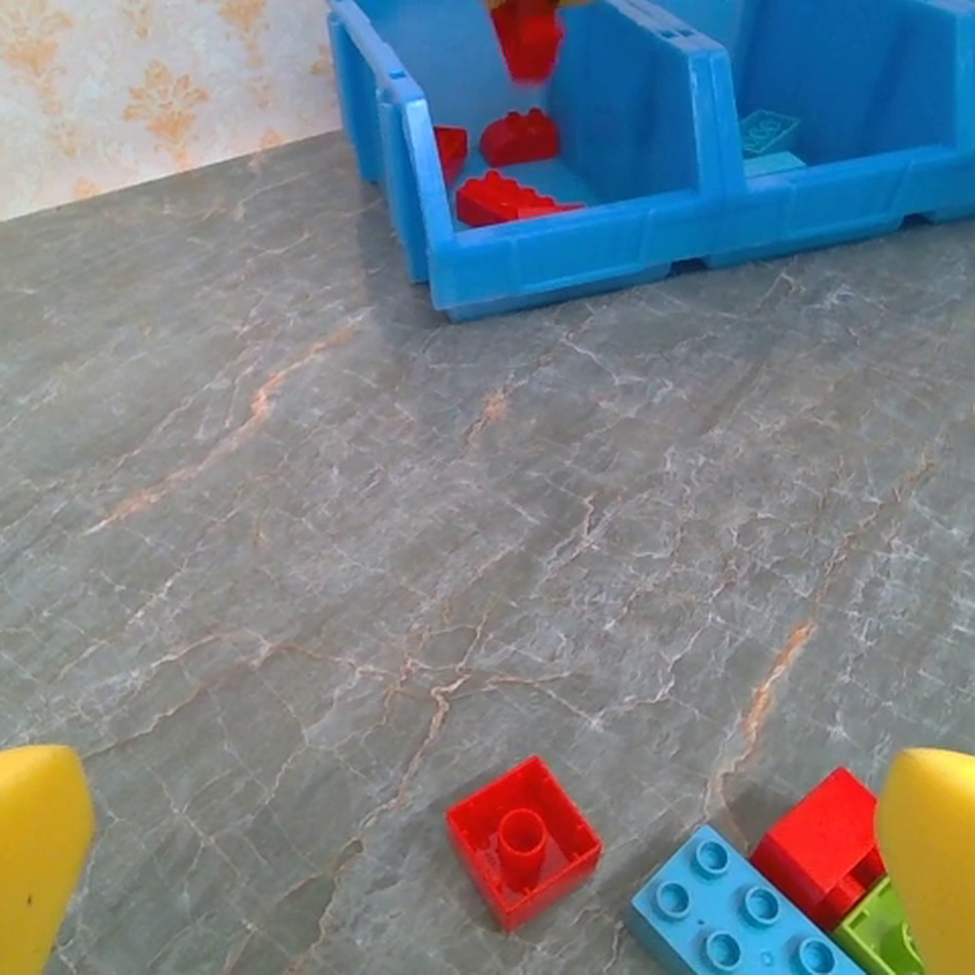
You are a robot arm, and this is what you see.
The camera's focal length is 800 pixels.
Question: Suppose a fan blew on the lime green brick at pixel (x=872, y=933) from the side that faces the centre of the picture. Which way would it get pushed, right or left? Format: JSON
Answer: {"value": "right"}

Question: If the arm adds an item to the left end of the row formed by the studded blue brick at pixel (x=709, y=915) and the lime green brick at pixel (x=872, y=933), which one does it go next to, the studded blue brick at pixel (x=709, y=915) or the lime green brick at pixel (x=872, y=933)? Format: JSON
Answer: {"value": "the studded blue brick"}

